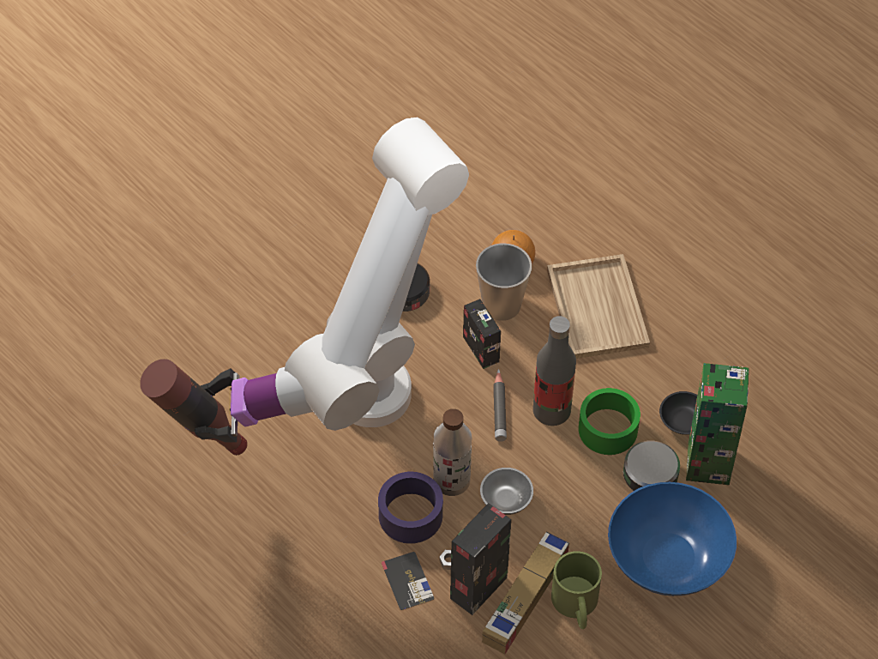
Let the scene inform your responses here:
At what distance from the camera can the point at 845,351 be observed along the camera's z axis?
3415 millimetres

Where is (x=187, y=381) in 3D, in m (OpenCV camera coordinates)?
(-0.355, 0.073, 3.005)

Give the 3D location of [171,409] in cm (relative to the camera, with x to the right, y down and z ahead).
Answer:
(-37.8, 11.3, 301.0)

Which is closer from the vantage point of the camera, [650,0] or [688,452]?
[688,452]

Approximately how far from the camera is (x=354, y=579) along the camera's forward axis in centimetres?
317.0

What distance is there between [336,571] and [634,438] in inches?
20.08

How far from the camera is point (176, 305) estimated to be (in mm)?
3458

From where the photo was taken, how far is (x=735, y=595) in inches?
124.35

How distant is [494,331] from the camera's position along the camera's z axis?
332.5cm

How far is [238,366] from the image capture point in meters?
3.389

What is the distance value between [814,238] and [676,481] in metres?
0.550

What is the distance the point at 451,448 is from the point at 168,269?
0.641 metres

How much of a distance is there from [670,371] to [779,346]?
186 millimetres

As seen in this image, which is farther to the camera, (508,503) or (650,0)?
(650,0)

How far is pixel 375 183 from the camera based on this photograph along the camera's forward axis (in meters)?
3.608

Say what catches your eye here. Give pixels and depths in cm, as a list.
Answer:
- box (481, 334): 332.6 cm

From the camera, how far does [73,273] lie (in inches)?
137.54

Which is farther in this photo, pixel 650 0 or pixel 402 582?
pixel 650 0
